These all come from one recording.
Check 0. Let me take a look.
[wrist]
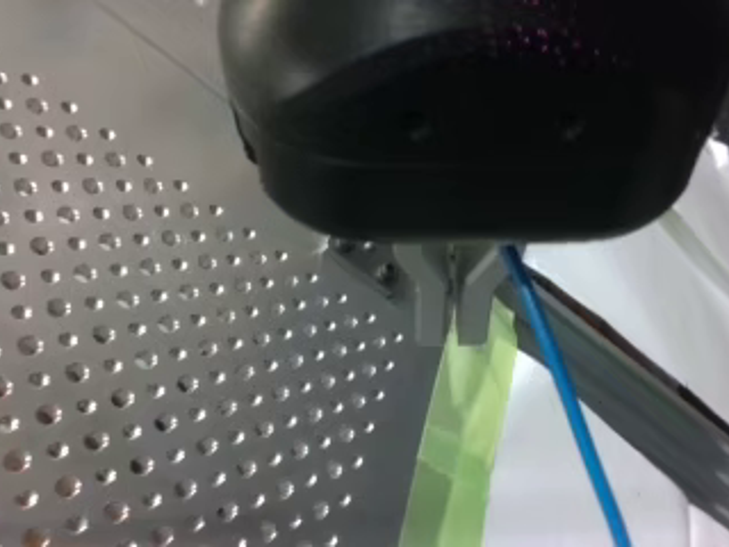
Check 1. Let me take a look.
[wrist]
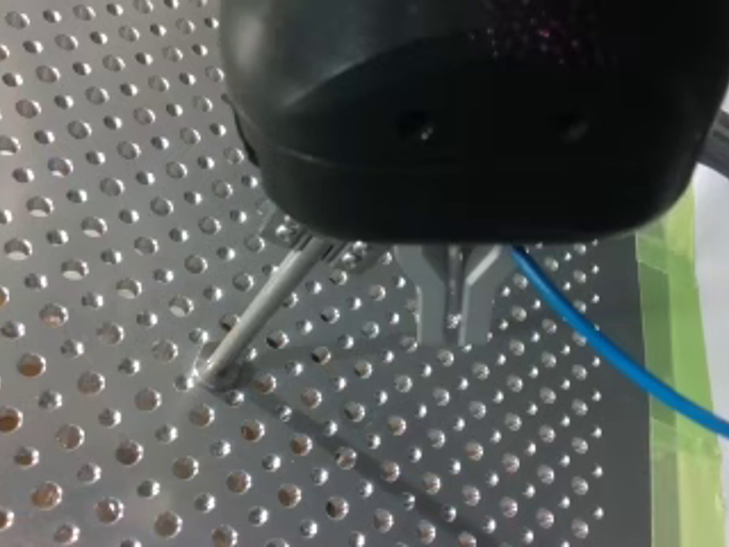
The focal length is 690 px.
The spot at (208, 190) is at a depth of 30.7 centimetres.
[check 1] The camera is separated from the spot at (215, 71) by 33.8 centimetres.
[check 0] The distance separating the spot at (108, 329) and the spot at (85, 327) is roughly 0.9 centimetres.
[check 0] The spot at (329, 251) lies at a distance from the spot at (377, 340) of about 5.6 centimetres.
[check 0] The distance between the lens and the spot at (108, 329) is 29.8 centimetres.
